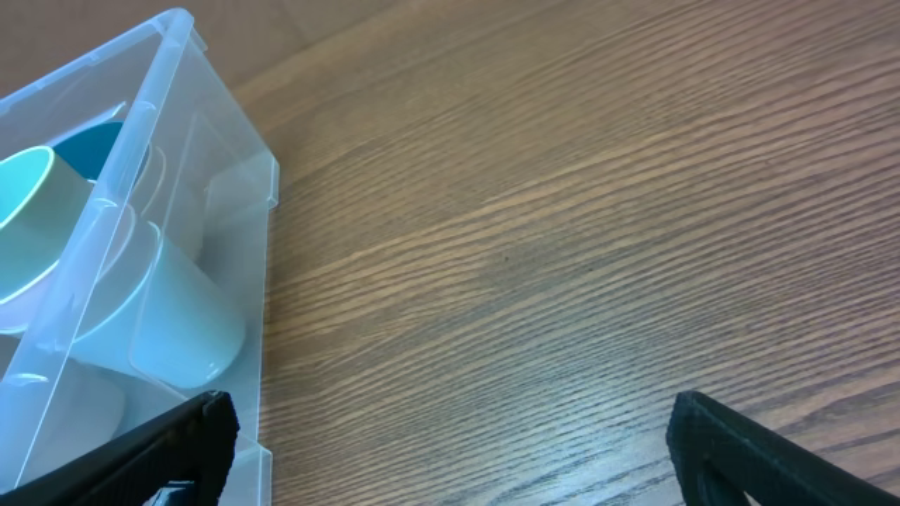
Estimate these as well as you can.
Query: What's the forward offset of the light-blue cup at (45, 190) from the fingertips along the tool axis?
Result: Still 4.0in.
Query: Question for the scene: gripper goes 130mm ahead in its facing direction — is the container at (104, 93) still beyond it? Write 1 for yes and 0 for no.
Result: 1
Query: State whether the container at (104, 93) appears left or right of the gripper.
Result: Left, no doubt.
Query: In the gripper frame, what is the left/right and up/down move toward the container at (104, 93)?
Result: Move the gripper 10.9in to the left and 1.4in up.
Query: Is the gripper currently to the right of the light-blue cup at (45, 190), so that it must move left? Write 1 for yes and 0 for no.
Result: 1
